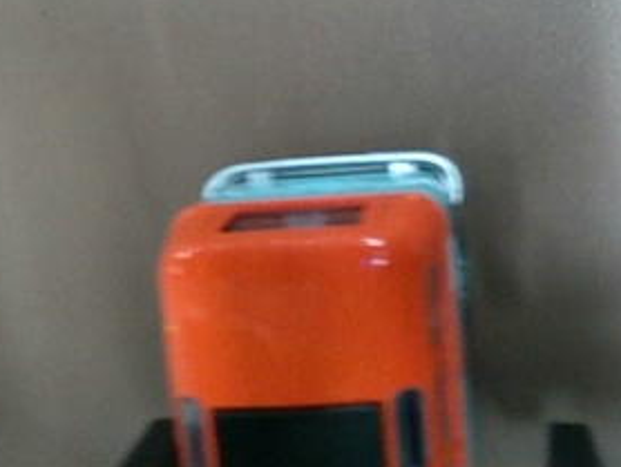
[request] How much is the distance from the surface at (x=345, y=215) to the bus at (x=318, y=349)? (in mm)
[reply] 21 millimeters
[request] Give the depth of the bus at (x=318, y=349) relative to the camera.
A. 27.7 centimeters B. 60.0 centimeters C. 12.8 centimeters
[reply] C.
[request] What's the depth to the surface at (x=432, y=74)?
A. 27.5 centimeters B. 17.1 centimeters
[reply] B.
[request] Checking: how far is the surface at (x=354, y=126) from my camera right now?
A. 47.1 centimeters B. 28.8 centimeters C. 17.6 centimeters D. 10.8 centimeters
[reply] C.
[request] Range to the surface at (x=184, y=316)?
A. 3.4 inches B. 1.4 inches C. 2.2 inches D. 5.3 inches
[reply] D.
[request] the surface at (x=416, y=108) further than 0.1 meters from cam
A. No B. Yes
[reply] B.
